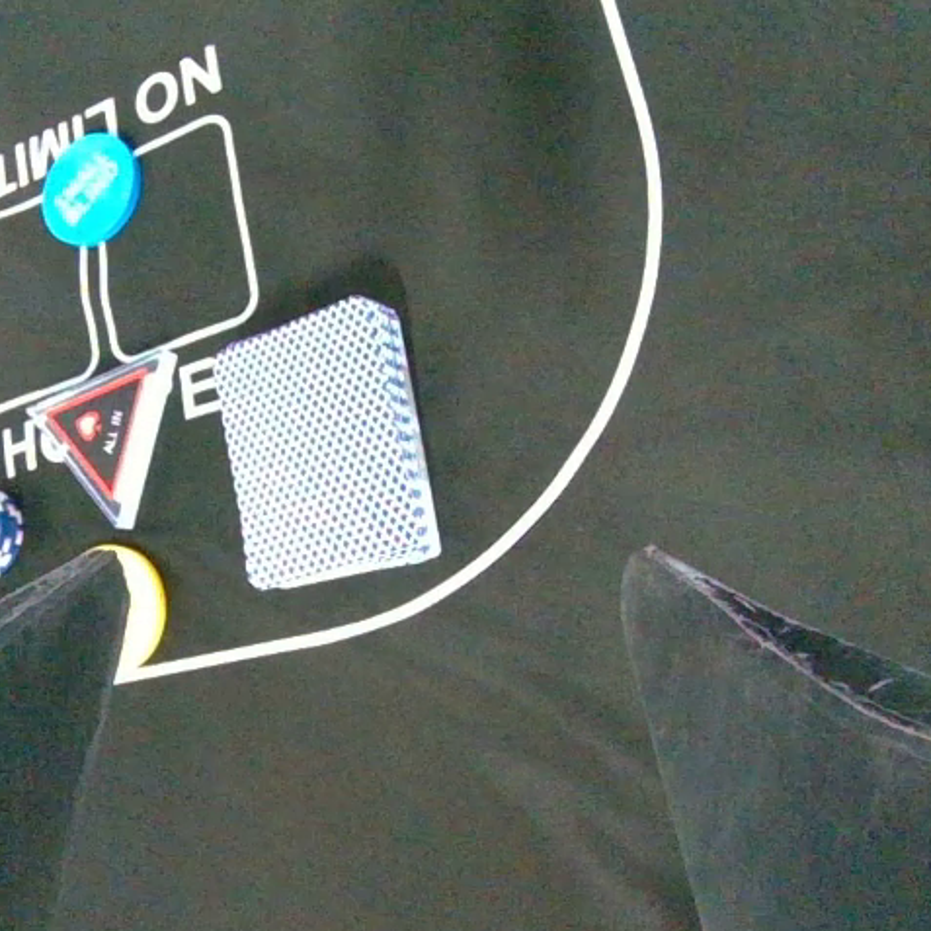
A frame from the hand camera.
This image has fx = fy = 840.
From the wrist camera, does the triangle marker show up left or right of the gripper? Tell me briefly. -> Left for the triangle marker.
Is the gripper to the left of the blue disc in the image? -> no
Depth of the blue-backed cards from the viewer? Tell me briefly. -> Maybe 28.5 cm.
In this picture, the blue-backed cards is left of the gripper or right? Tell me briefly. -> Left for the blue-backed cards.
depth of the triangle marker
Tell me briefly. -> Depth: 33.4 cm.
